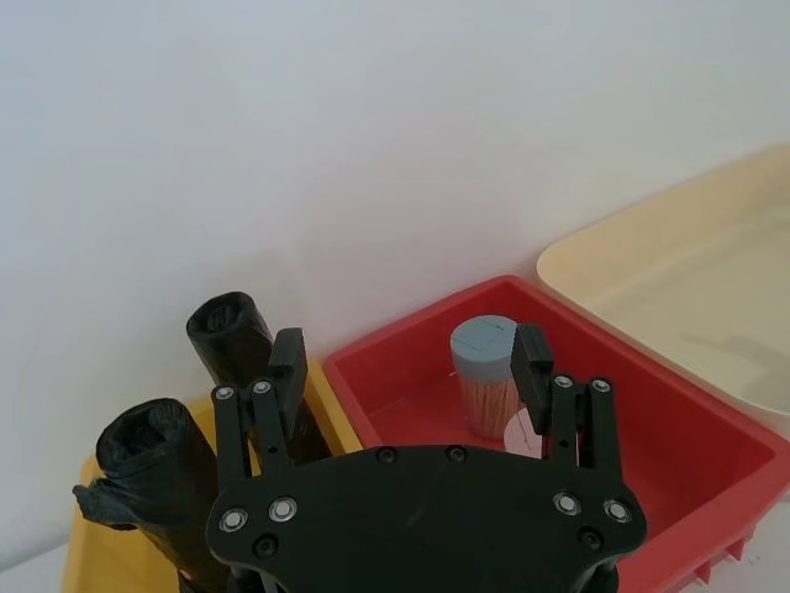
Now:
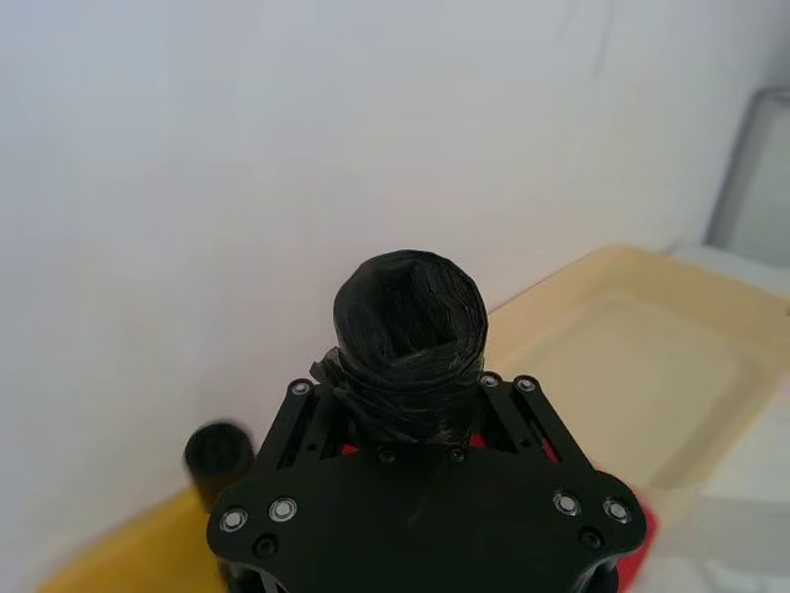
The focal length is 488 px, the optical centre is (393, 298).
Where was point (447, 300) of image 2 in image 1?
moved
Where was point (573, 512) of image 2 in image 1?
on the gripper
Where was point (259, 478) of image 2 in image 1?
on the gripper
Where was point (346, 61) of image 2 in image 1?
out of view
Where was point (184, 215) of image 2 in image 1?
[186, 67]
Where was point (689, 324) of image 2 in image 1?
out of view
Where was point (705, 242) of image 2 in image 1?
out of view
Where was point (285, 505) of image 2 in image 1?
on the gripper
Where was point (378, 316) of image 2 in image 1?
moved
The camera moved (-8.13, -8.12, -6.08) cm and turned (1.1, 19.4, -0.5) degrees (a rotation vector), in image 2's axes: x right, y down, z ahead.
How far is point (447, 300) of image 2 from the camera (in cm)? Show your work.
Same point in image 1: it moved, so can't triangulate
Depth: about 14.4 cm
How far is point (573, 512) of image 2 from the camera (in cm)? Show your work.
Same point in image 1: it moves with the camera, so can't triangulate
Depth: about 10.4 cm
